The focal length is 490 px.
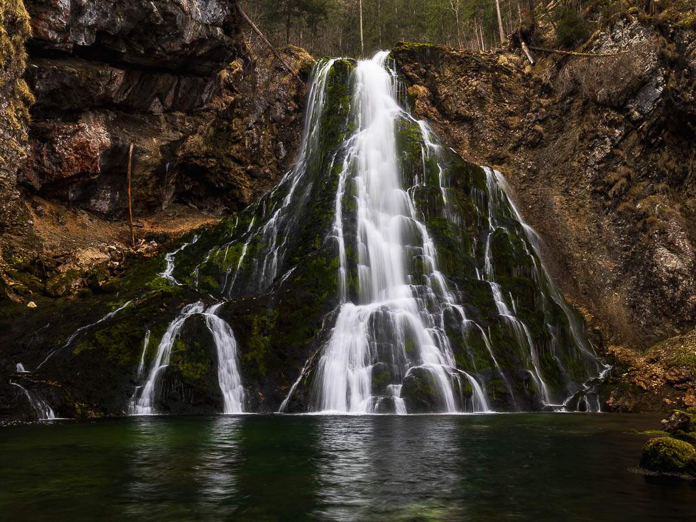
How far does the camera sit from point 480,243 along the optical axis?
63.5 feet

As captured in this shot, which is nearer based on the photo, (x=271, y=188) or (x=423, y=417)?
(x=423, y=417)

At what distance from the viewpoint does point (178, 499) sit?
515 centimetres

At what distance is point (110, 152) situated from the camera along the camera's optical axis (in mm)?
22741

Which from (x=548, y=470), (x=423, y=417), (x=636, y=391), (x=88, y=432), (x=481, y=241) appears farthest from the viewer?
(x=481, y=241)

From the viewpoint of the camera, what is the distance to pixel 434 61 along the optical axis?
2836cm

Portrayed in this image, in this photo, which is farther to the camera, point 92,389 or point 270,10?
point 270,10

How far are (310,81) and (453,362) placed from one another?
20.9 metres

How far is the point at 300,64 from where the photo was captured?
97.1 ft

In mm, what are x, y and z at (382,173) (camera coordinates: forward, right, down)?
(21450, 1526, -3842)

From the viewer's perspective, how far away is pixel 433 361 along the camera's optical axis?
13972 mm

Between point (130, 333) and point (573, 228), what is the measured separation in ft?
60.7

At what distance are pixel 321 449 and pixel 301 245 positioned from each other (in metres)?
11.2

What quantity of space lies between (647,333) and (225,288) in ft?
52.8

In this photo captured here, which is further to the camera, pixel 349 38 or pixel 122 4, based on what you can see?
pixel 349 38

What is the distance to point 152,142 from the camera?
24.2 m

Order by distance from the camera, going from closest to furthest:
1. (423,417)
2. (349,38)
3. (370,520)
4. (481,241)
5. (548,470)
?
(370,520), (548,470), (423,417), (481,241), (349,38)

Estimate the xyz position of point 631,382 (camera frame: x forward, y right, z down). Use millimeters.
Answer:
(14538, 8471, 3639)

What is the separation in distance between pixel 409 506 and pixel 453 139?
24.2 m

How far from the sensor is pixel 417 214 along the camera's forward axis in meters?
19.7

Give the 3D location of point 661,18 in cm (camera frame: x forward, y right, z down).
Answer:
(2158, 1391, -1077)

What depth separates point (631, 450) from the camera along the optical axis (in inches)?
303

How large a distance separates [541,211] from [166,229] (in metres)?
18.2
